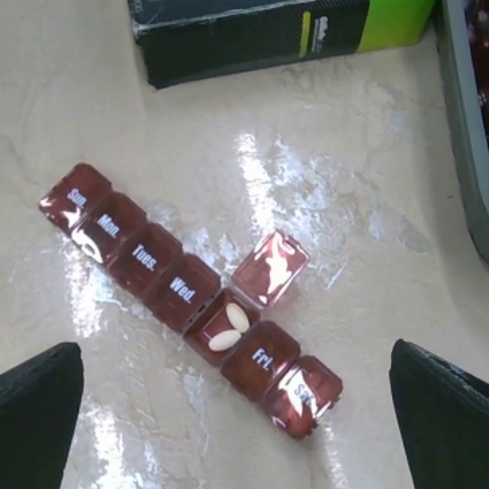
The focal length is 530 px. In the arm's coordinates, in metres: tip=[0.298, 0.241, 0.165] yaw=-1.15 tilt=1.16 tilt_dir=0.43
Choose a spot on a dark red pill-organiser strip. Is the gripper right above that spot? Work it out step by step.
Dark red pill-organiser strip: at (258, 356)
Where the gripper would land: (243, 394)
Error right in the image ≈ 0.009 m
Error up in the image ≈ 0.020 m
Image right, in the arm's axes = (cos(yaw), sin(yaw)) = (cos(-1.15), sin(-1.15)) = (0.408, -0.913)
Image up, in the arm's axes = (-sin(yaw), cos(yaw)) = (0.913, 0.408)
Move = error right * image right + error up * image up = 0.009 * (0.408, -0.913) + 0.020 * (0.913, 0.408) = (0.022, 0.000) m
Goal = tip + move = (0.298, 0.241) + (0.022, 0.000) = (0.320, 0.241) m
Length of the move = sqrt(0.022^2 + 0.000^2) = 0.022 m
Lined up (within 0.02 m)? 0.022 >= 0.02, so no
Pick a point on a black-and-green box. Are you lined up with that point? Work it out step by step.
Black-and-green box: at (210, 16)
Where the gripper would land: (243, 394)
Error right in the image ≈ -0.018 m
Error up in the image ≈ 0.207 m
Image right, in the arm's axes = (cos(yaw), sin(yaw)) = (cos(-1.15), sin(-1.15)) = (0.408, -0.913)
Image up, in the arm's axes = (-sin(yaw), cos(yaw)) = (0.913, 0.408)
Move = error right * image right + error up * image up = -0.018 * (0.408, -0.913) + 0.207 * (0.913, 0.408) = (0.182, 0.101) m
Goal = tip + move = (0.298, 0.241) + (0.182, 0.101) = (0.480, 0.342) m
Length of the move = sqrt(0.182^2 + 0.101^2) = 0.208 m
Lined up (within 0.02 m)? 0.208 >= 0.02, so no
